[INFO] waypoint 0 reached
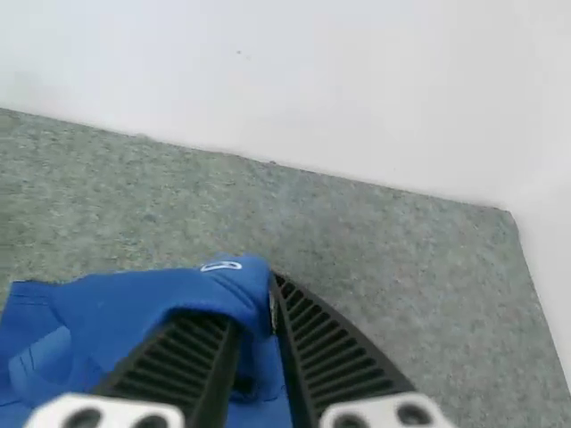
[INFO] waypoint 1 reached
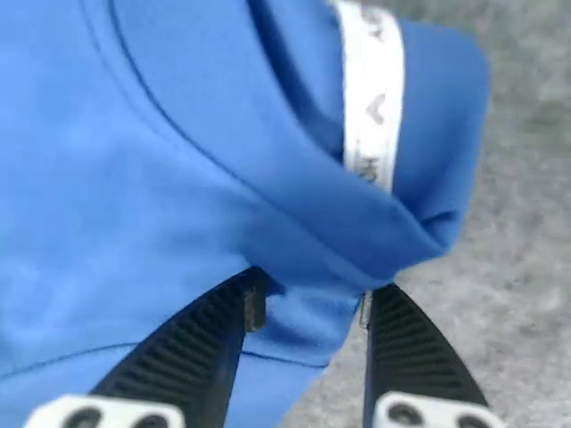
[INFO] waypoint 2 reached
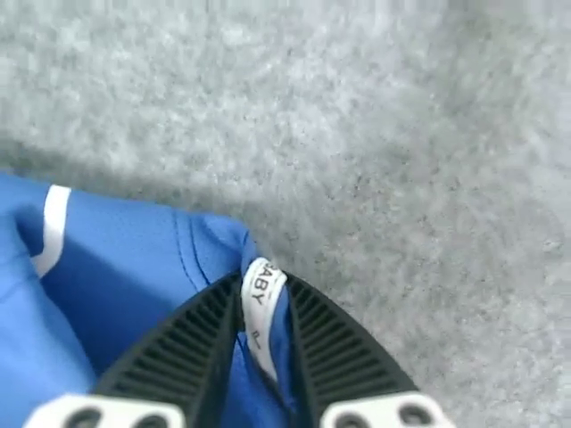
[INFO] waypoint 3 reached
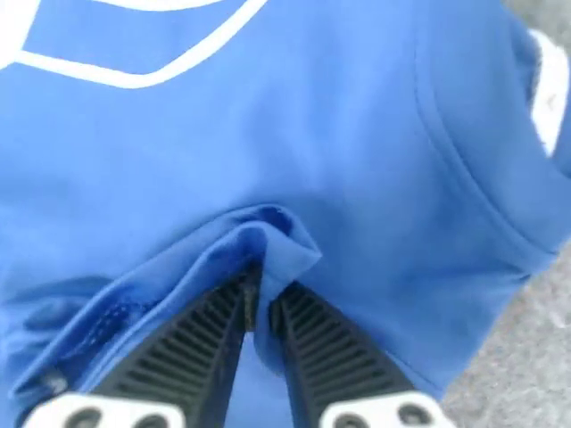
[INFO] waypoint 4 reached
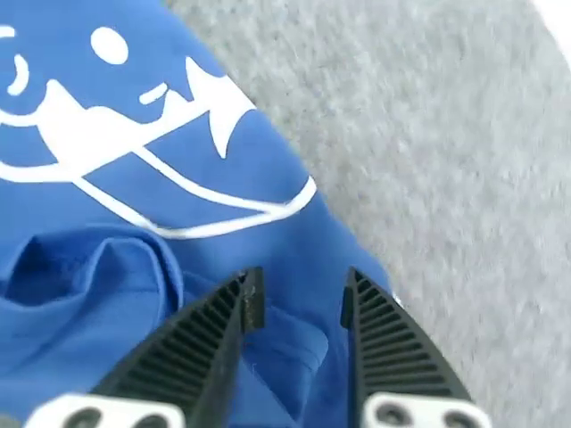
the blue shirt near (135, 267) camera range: 130 mm
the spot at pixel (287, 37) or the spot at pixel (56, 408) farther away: the spot at pixel (287, 37)
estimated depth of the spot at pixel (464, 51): 243 mm
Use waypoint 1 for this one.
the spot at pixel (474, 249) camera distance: 118 mm
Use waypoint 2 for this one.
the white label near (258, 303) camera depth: 114 mm
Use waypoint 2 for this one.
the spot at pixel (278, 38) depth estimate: 125 mm
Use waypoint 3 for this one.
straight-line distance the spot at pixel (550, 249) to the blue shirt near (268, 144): 91 mm
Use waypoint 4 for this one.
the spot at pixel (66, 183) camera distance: 136 mm
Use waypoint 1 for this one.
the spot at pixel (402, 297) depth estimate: 111 mm
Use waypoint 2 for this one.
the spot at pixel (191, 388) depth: 81 mm
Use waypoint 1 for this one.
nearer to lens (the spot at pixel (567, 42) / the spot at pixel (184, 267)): the spot at pixel (567, 42)
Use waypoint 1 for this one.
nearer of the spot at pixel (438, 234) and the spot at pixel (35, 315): the spot at pixel (438, 234)
